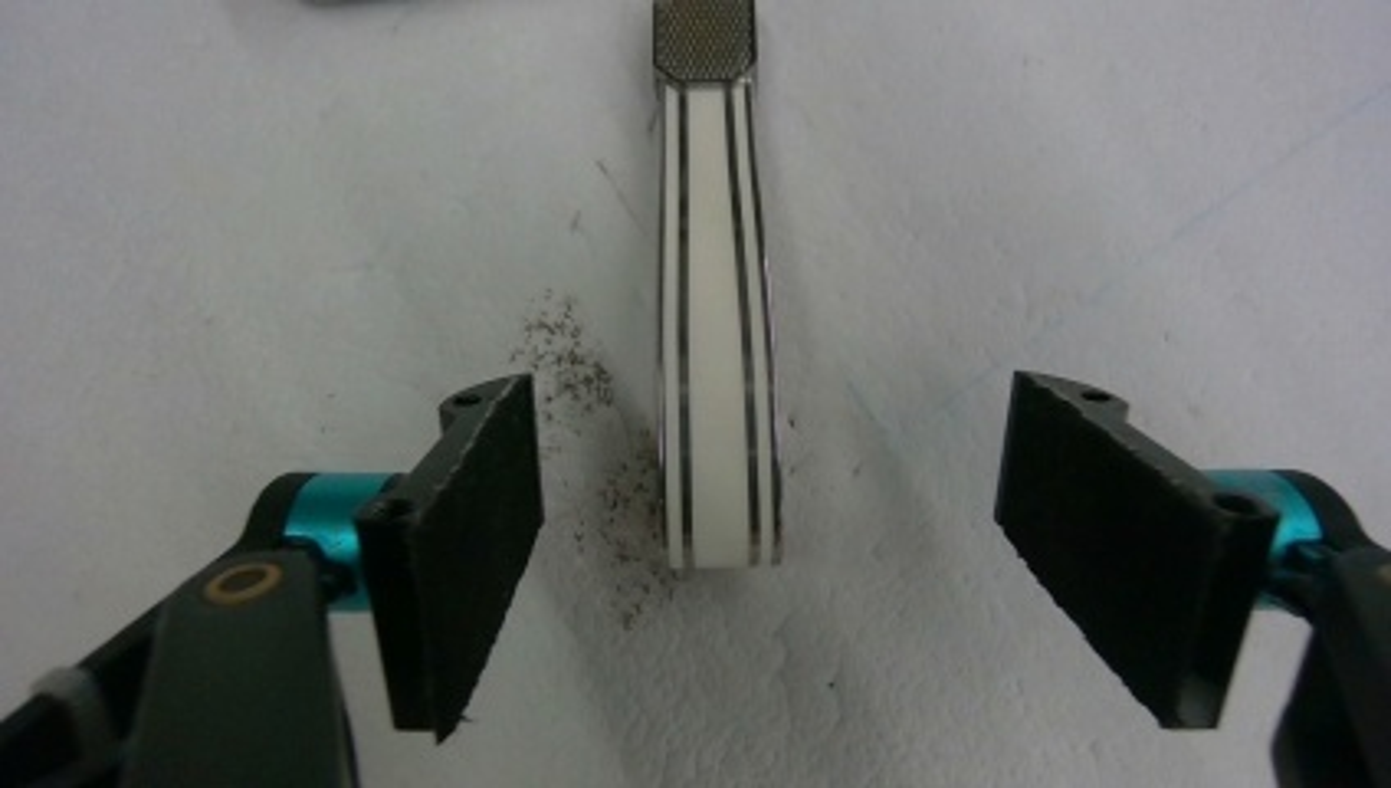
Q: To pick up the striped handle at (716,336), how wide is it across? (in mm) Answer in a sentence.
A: To grasp the striped handle at (716,336), the gripper must open about 15 millimeters.
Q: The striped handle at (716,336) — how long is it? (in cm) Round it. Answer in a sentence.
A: Measured end to end, the striped handle at (716,336) is approximately 7 centimeters.
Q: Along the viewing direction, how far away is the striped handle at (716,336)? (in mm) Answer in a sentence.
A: The z-distance from the camera to the striped handle at (716,336) is 101 millimeters.
